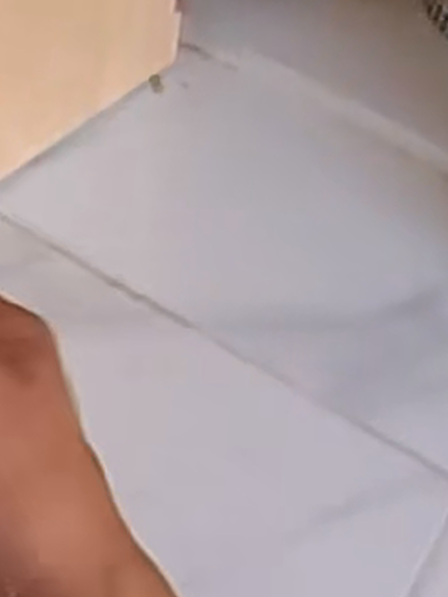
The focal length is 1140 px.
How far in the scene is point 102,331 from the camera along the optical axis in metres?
0.720

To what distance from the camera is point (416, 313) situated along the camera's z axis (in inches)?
29.45

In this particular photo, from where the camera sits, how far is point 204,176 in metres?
0.801

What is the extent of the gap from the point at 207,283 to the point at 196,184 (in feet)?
0.250

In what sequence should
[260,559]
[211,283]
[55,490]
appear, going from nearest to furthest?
[55,490], [260,559], [211,283]

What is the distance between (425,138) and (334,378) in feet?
0.633

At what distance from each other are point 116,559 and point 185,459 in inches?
13.47

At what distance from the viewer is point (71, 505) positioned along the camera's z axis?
1.169 feet

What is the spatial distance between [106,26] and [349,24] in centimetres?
21.5

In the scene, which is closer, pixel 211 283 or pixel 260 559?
pixel 260 559

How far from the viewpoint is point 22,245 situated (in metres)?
0.738

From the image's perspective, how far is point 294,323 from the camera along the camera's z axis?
2.481ft

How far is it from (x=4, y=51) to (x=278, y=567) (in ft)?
1.136

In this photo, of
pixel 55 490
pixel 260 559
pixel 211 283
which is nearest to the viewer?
pixel 55 490

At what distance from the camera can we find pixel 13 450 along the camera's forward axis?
34.9 centimetres

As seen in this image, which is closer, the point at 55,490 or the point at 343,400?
the point at 55,490

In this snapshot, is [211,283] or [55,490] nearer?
[55,490]

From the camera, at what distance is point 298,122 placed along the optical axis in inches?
32.07

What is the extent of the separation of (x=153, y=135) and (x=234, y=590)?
31.9cm

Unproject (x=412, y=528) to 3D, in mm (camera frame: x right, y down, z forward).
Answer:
(111, 136, 683)

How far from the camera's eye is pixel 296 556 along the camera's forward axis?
2.223ft

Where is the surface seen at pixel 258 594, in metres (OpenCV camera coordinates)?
(0.020, 0.175, 0.678)

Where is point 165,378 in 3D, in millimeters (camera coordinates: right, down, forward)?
(-36, 50, 713)
